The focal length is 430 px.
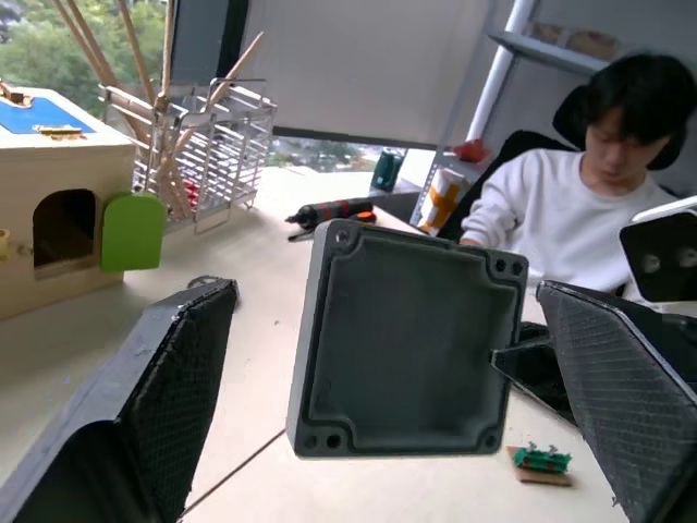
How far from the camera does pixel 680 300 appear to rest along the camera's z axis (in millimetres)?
167

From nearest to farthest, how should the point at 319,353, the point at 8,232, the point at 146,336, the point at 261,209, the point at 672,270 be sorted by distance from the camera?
the point at 146,336, the point at 319,353, the point at 672,270, the point at 8,232, the point at 261,209

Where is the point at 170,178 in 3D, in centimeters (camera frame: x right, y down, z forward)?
(-20.0, -9.1, 47.8)

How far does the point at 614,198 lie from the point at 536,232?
175mm

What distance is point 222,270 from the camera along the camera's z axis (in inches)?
19.19

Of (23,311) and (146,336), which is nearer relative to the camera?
(146,336)

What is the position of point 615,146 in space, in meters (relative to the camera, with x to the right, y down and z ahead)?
(0.548, -0.232, 0.872)

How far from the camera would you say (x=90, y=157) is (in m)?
0.345

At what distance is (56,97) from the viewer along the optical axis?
1.342 feet

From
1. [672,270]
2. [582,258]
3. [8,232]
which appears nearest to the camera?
[672,270]

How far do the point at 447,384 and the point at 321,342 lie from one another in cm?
4.9

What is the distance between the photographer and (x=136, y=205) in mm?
386

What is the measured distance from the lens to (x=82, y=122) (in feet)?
1.234

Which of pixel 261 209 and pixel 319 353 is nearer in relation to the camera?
pixel 319 353

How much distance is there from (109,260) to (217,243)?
0.514 feet

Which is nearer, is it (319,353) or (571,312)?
(571,312)

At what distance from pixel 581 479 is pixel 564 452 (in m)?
0.025

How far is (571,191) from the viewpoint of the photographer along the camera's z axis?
94.3 centimetres

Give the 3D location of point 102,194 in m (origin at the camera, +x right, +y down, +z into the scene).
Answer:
(-0.210, -0.056, 0.363)

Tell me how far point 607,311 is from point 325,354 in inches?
2.94

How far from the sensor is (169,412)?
0.069m

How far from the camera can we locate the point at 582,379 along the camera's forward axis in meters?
0.088

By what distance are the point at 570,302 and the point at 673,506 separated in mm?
43
